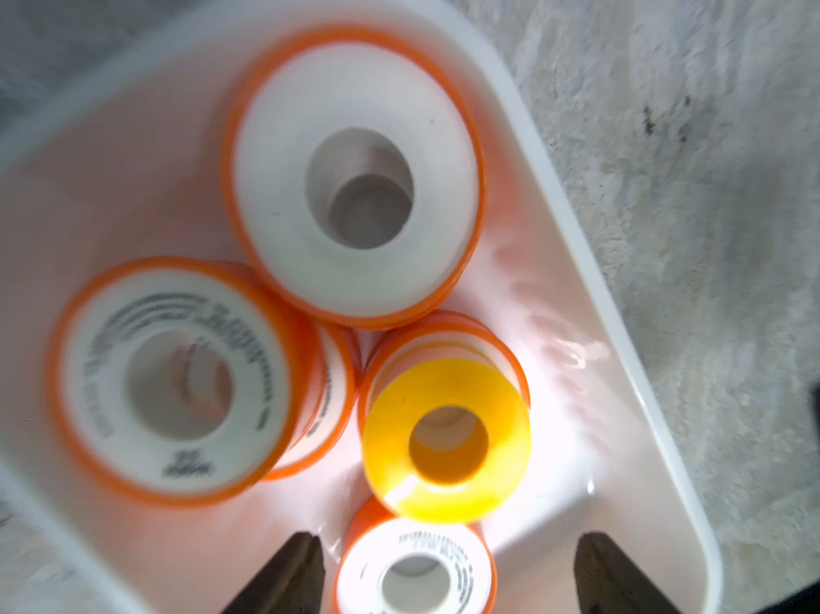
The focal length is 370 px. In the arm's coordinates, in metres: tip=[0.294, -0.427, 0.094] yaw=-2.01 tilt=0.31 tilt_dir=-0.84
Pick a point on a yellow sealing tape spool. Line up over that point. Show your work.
Yellow sealing tape spool: pixel (439, 486)
Going straight down, the gripper lands at: (437, 471)
Error right in the image ≈ 0.001 m
Error up in the image ≈ -0.004 m
Image right, in the arm's axes = (cos(yaw), sin(yaw)) = (cos(-2.01), sin(-2.01)) = (-0.425, -0.905)
Image up, in the arm's axes = (-sin(yaw), cos(yaw)) = (0.905, -0.425)
Move = error right * image right + error up * image up = 0.001 * (-0.425, -0.905) + (-0.004) * (0.905, -0.425) = (-0.004, 0.001) m
Goal = tip + move = (0.294, -0.427) + (-0.004, 0.001) = (0.290, -0.426) m
Length of the move = sqrt((-0.004)^2 + 0.001^2) = 0.004 m
Lined up already (within 0.02 m)? 0.004 < 0.02, so yes
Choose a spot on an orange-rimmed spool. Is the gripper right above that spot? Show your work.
Orange-rimmed spool: pixel (167, 456)
Going straight down, the gripper lands at: (437, 471)
Error right in the image ≈ -0.081 m
Error up in the image ≈ 0.015 m
Image right, in the arm's axes = (cos(yaw), sin(yaw)) = (cos(-2.01), sin(-2.01)) = (-0.425, -0.905)
Image up, in the arm's axes = (-sin(yaw), cos(yaw)) = (0.905, -0.425)
Move = error right * image right + error up * image up = -0.081 * (-0.425, -0.905) + 0.015 * (0.905, -0.425) = (0.048, 0.067) m
Goal = tip + move = (0.294, -0.427) + (0.048, 0.067) = (0.342, -0.360) m
Length of the move = sqrt(0.048^2 + 0.067^2) = 0.082 m
Lined up (within 0.02 m)? 0.082 >= 0.02, so no
